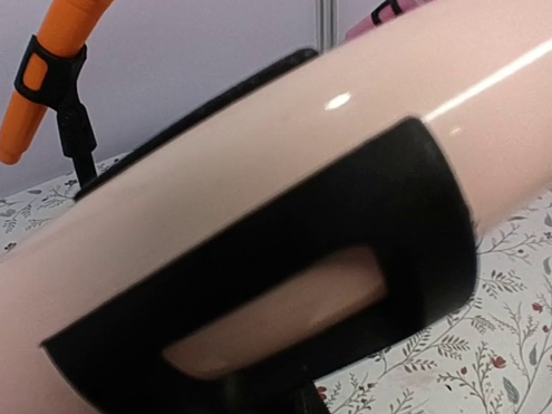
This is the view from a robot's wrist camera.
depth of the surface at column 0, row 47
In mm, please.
Approximately 384 mm.
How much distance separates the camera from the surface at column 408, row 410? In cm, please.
Approximately 21.8 cm.
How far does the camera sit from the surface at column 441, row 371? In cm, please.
Approximately 24.1 cm.
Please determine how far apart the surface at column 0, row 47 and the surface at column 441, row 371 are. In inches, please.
Approximately 23.9 in.
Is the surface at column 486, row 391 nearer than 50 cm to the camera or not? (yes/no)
Yes.
